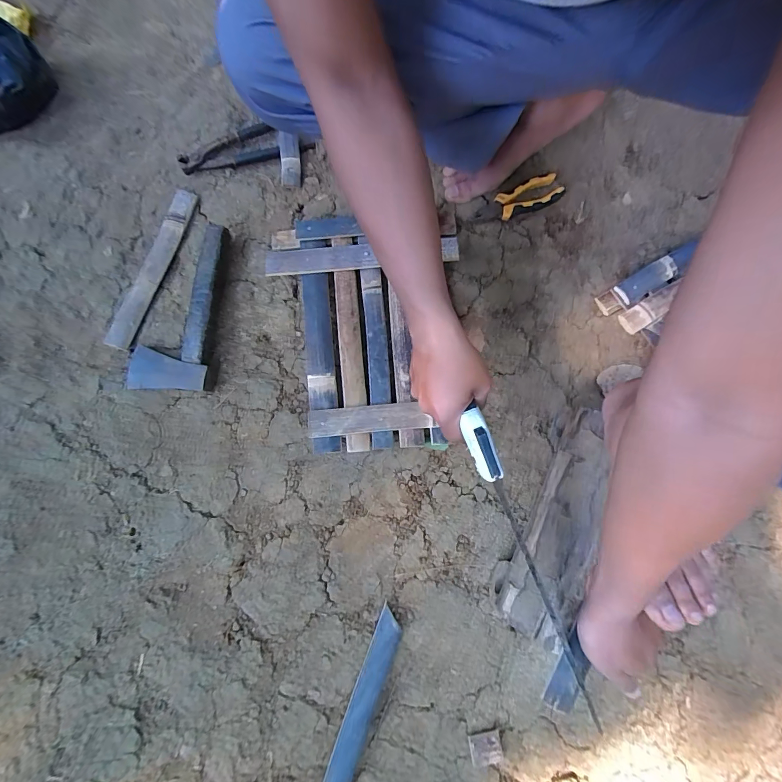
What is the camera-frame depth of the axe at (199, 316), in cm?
56.9
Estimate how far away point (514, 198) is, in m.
0.580
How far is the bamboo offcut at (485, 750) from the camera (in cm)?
49.1
